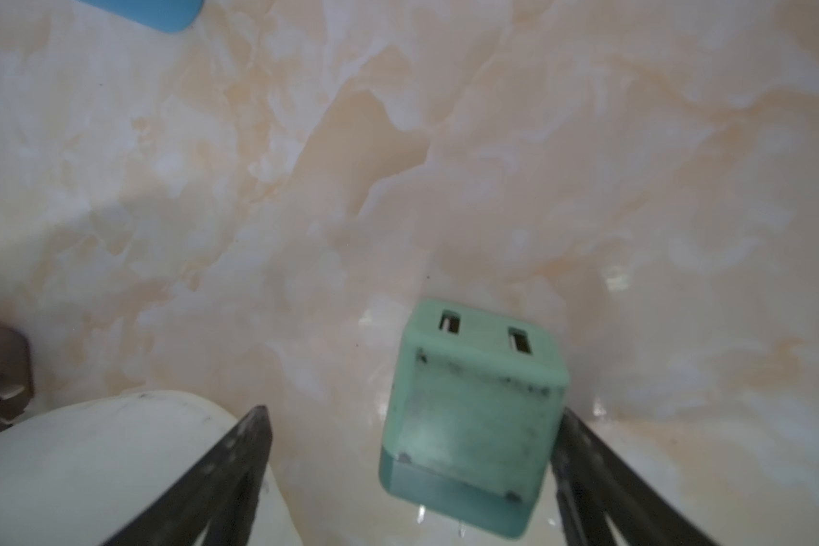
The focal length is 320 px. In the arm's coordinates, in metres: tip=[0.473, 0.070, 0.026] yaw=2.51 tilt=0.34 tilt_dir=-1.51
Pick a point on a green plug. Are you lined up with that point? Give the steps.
Green plug: pixel (473, 412)
Where the gripper would land: (413, 436)
Offset right in the picture: about 0.017 m
Offset up in the picture: about 0.020 m
Picture right, in the arm's axes = (cos(yaw), sin(yaw)) = (cos(2.51), sin(2.51)) = (-0.807, 0.590)
Picture up, in the arm's axes = (-sin(yaw), cos(yaw)) = (-0.590, -0.807)
Move = offset right * picture right + offset up * picture up = 0.017 * (-0.807, 0.590) + 0.020 * (-0.590, -0.807) = (-0.026, -0.006) m
New position = tip + move = (0.473, 0.070) + (-0.026, -0.006) = (0.447, 0.064) m
Distance to move = sqrt((-0.026)^2 + (-0.006)^2) = 0.027 m
Lined up (within 0.02 m)? 0.027 >= 0.02, so no
